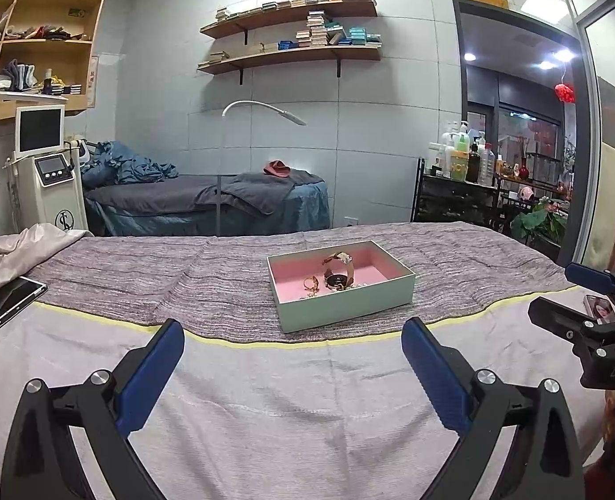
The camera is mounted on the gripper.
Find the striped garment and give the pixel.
I can't spot any striped garment.
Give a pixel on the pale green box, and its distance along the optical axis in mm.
(350,303), 354 mm
